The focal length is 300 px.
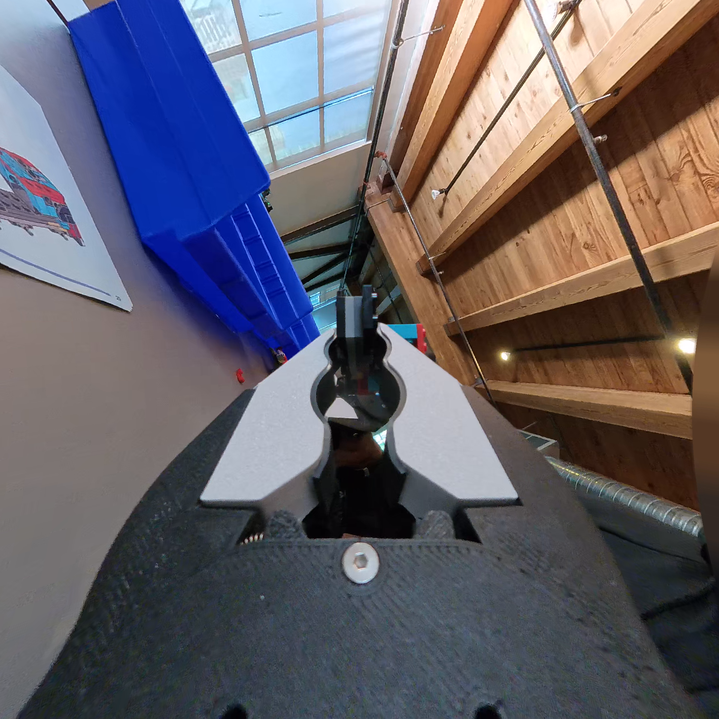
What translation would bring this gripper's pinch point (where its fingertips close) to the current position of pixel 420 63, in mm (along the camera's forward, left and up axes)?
(2972, -634, 3054)

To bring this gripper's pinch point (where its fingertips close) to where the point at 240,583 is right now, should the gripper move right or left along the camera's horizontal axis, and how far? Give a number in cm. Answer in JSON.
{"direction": "left", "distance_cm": 1.9}

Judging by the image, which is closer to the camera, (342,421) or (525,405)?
(342,421)

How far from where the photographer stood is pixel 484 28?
98.95 inches

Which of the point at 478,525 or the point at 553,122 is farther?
the point at 553,122

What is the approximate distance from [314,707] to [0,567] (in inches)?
3.17

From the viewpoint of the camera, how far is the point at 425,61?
3144 mm

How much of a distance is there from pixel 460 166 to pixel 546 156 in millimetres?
1530

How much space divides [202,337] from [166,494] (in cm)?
21.8

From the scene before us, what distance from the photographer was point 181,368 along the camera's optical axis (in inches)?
7.69

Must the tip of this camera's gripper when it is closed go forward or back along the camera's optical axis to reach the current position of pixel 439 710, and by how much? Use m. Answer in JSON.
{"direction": "back", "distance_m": 0.115}

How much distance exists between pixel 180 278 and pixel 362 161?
17.202 feet

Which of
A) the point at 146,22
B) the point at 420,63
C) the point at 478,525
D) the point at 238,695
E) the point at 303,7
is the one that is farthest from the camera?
the point at 420,63

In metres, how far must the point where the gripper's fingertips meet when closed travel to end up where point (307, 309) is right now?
0.275

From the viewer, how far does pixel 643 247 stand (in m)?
2.267

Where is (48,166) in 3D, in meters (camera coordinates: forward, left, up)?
(0.152, 0.157, 0.097)

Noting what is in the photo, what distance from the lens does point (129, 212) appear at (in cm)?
22.7

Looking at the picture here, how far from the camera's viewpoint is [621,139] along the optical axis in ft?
6.921

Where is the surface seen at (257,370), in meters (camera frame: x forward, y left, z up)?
(0.405, 0.137, -0.015)

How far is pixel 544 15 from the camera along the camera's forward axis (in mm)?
2207

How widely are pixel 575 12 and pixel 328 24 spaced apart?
6.374ft

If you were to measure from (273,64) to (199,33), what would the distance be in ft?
2.205

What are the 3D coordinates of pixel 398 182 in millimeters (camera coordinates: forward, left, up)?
(4722, -613, 2770)

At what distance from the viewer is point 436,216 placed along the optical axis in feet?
15.167

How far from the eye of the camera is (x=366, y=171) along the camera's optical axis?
4445mm

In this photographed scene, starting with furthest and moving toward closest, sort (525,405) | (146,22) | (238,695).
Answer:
(525,405) > (146,22) > (238,695)

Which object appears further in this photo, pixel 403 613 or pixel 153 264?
pixel 153 264
